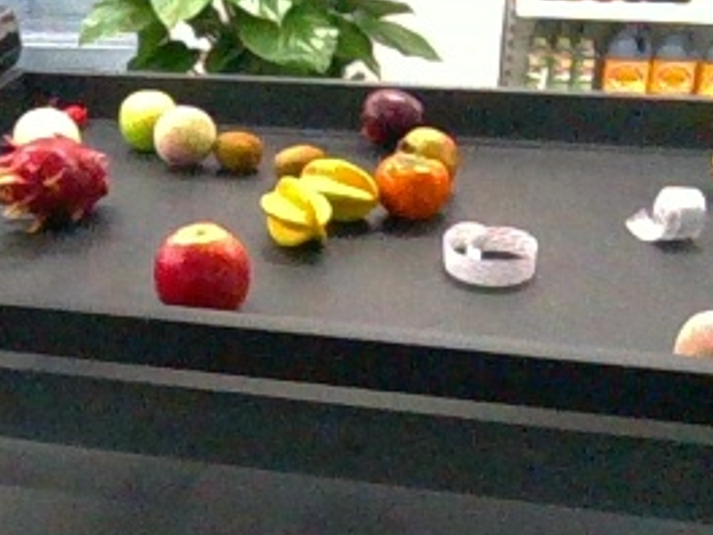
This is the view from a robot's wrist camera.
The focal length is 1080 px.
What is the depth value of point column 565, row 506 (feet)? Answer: approx. 2.6 feet
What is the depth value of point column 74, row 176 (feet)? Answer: approx. 4.1 feet
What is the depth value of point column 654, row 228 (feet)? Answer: approx. 4.1 feet
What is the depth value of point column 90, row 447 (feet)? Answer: approx. 2.7 feet
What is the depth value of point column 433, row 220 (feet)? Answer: approx. 4.2 feet
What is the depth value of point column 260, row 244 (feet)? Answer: approx. 4.0 feet
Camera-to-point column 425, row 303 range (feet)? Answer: approx. 3.6 feet
